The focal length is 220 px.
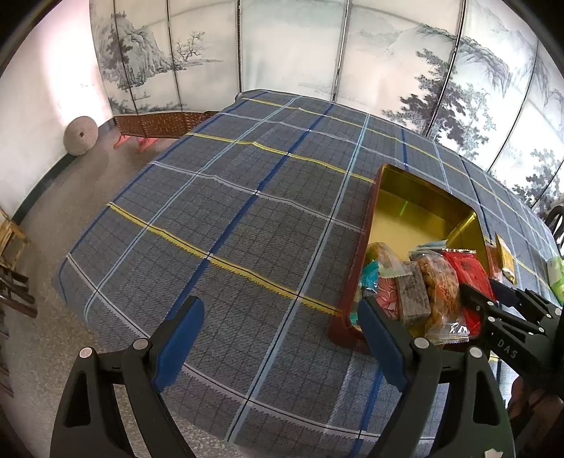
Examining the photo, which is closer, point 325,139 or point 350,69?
point 325,139

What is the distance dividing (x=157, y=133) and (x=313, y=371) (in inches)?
74.02

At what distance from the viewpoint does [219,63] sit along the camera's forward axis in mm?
843

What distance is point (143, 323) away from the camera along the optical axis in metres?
0.173

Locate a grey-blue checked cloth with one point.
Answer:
(229, 211)

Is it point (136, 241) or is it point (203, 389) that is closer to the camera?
point (203, 389)

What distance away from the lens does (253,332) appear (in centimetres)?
18.1

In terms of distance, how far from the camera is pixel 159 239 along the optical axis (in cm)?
23.1

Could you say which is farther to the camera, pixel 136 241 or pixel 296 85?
pixel 296 85

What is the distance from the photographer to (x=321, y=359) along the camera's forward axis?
16.8cm

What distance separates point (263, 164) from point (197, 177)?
0.337 ft

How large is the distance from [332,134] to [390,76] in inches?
27.37

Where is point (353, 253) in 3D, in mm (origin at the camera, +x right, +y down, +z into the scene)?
(81, 16, 234)

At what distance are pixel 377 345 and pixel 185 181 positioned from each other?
310 mm

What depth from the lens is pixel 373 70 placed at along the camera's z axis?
2.255ft

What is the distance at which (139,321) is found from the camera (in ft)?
0.569

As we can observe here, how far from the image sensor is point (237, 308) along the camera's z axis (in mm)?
193

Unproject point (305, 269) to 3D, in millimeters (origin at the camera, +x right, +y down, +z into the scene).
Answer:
(25, 31, 221)
